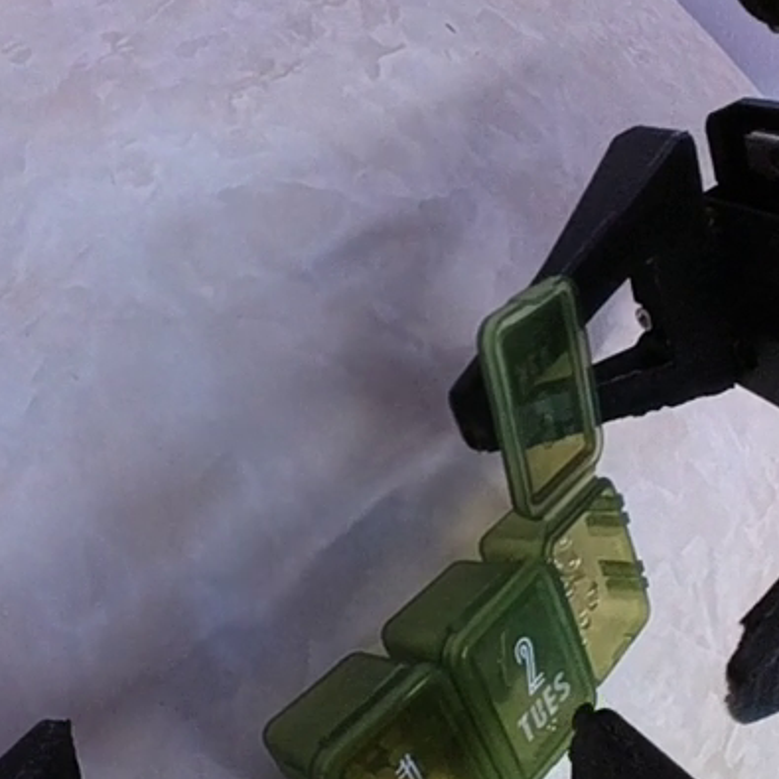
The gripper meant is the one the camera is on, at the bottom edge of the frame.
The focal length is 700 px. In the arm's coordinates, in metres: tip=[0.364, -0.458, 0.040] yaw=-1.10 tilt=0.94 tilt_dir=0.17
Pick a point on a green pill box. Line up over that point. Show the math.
Green pill box: pixel (476, 697)
Spot straight below the gripper: (325, 755)
Gap right in the picture ≈ 0.027 m
Gap up in the picture ≈ 0.007 m
Picture right, in the arm's axes = (cos(yaw), sin(yaw)) = (cos(-1.10), sin(-1.10)) = (0.454, -0.891)
Picture up, in the arm's axes = (-sin(yaw), cos(yaw)) = (0.891, 0.454)
Move = gap right * picture right + gap up * picture up = 0.027 * (0.454, -0.891) + 0.007 * (0.891, 0.454) = (0.018, -0.021) m
Target = tip + move = (0.364, -0.458) + (0.018, -0.021) = (0.382, -0.479) m
Distance to move = sqrt(0.018^2 + (-0.021)^2) = 0.028 m
Already lined up (within 0.02 m)? 0.028 >= 0.02, so no
